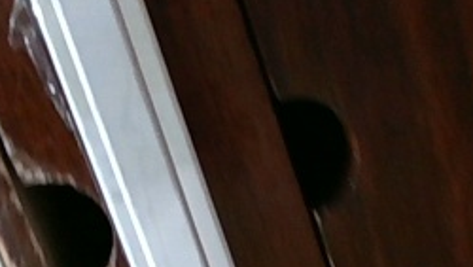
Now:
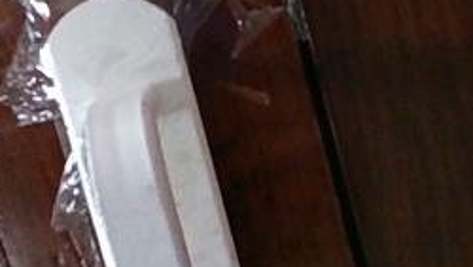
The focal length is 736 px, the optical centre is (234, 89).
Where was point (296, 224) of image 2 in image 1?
[207, 31]
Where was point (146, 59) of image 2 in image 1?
out of view
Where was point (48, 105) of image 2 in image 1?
out of view
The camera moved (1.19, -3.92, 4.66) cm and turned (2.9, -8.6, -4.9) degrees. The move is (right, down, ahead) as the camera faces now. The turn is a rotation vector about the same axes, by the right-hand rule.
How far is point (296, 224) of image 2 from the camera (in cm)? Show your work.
Match in image 1: (207, 31)
Lens distortion: small
Corrected for the turn = (207, 31) rotated by (-2.9, 8.6, 4.9) degrees = (321, 71)
Parallax in y = 71 − 224 = -153 px
Pixels from centre = 71 − 89 = -18 px
Depth = (focal length × move down − pixels from centre × move ahead) / parallax = (736 × (-3.92) − (-18) × 4.66) / (-153) = (-2885.12 − (-83.88)) / (-153) = -2801.24 / (-153) = 18.3 cm
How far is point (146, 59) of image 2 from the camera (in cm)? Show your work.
Match in image 1: out of view, so can't triangulate
Depth ≈ 16.7 cm
